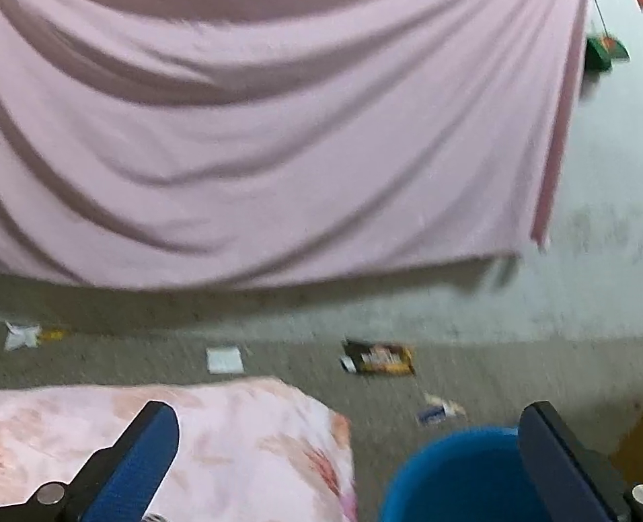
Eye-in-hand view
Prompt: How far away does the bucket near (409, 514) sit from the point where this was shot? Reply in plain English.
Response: From the viewpoint of this photo, the bucket near (409, 514) is 303 mm away.

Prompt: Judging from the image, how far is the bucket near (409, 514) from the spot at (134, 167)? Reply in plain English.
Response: The bucket near (409, 514) and the spot at (134, 167) sit about 891 mm from each other.

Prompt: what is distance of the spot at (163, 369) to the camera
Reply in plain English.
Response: The camera depth at the spot at (163, 369) is 1029 mm.

